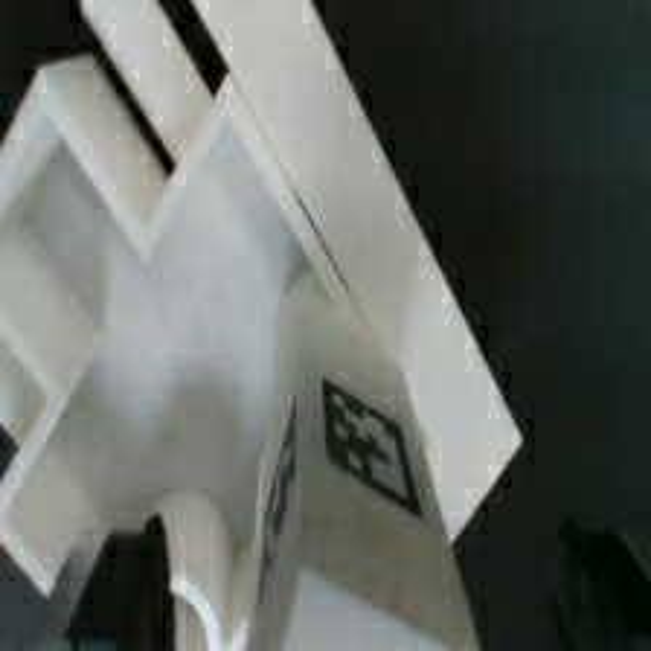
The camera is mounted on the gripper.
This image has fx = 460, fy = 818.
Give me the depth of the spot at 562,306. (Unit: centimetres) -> 16.0 cm
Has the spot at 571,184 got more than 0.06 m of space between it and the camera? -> yes
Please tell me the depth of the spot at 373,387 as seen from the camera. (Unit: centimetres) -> 11.0 cm
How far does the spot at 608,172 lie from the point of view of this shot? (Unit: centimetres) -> 15.2 cm
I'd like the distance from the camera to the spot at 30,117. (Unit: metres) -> 0.112 m
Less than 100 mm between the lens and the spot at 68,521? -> no
